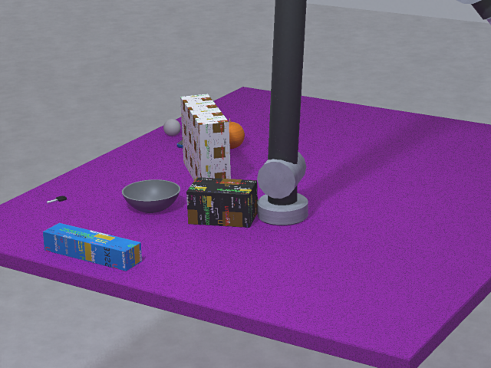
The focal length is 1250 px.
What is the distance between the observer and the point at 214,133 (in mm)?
2501

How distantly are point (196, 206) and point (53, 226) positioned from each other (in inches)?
10.76

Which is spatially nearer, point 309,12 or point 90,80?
point 90,80

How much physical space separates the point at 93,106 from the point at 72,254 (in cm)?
353.9

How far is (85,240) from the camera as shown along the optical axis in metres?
2.249

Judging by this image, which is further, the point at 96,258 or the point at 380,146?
the point at 380,146

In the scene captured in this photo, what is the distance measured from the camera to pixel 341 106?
306.9cm

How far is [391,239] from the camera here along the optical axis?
7.572ft

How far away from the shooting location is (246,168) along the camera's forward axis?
2682 millimetres

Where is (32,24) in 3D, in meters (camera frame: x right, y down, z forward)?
(-1.238, -0.930, 7.275)

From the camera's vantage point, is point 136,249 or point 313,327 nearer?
point 313,327

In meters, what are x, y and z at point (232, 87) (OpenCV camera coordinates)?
(-0.060, -0.463, 5.975)

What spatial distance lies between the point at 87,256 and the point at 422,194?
0.699 metres

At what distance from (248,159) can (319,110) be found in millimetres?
382

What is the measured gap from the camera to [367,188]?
2.553 meters

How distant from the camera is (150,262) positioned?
88.35 inches

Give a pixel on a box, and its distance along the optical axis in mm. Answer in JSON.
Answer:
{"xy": [205, 138], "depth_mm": 2501}

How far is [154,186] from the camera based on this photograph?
2523 millimetres
